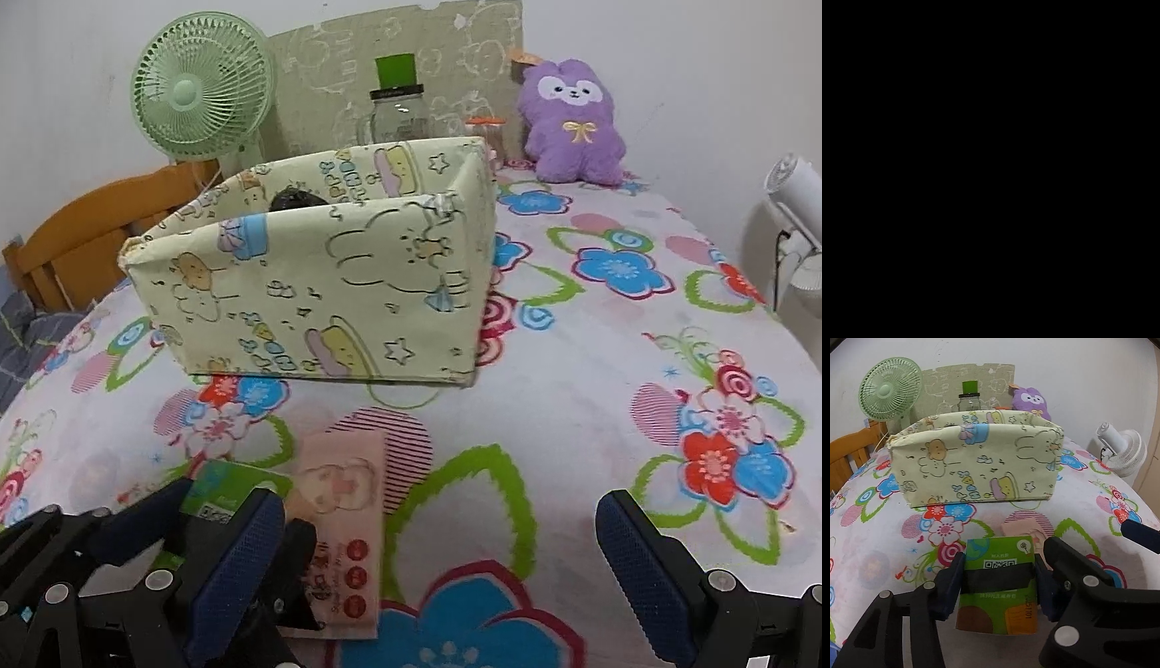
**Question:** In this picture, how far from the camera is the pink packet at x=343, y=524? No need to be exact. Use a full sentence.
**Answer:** From the viewpoint of this photo, the pink packet at x=343, y=524 is 0.14 m away.

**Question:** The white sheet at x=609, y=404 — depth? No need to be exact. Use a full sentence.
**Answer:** Measured from the camera, the white sheet at x=609, y=404 is 0.18 m away.

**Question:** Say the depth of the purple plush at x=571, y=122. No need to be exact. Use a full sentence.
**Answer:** In this image, the depth of the purple plush at x=571, y=122 is roughly 0.45 m.

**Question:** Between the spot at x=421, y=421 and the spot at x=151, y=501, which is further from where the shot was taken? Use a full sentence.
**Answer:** Measured from the camera, the farther of the spot at x=151, y=501 and the spot at x=421, y=421 is the spot at x=421, y=421.

